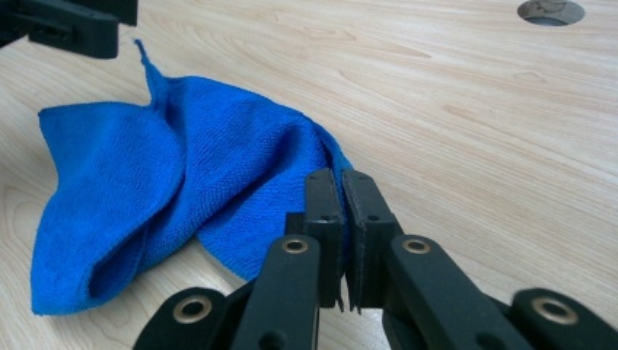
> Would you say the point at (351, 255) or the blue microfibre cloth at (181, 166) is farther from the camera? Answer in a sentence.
Of the point at (351, 255) and the blue microfibre cloth at (181, 166), the more remote from the camera is the blue microfibre cloth at (181, 166).
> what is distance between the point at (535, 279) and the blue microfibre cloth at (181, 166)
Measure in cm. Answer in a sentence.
The distance of the point at (535, 279) from the blue microfibre cloth at (181, 166) is about 19.1 cm.
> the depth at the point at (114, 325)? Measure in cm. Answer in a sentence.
Looking through the camera, the point at (114, 325) is about 16.4 cm away.
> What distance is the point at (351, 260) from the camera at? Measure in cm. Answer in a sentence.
The camera is separated from the point at (351, 260) by 8.4 cm.
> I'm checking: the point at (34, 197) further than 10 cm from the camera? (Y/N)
Y
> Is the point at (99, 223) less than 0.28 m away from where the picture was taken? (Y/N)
Y
